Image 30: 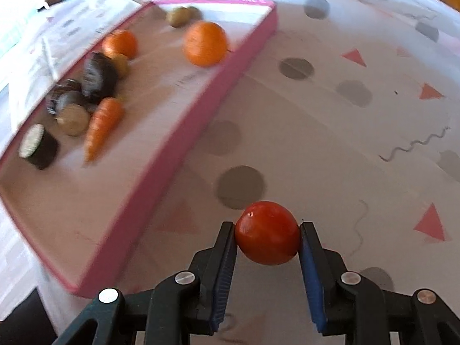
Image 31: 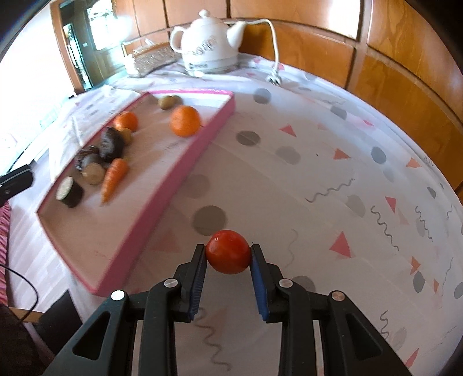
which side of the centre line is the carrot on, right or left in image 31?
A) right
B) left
B
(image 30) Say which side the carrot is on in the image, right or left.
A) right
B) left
B
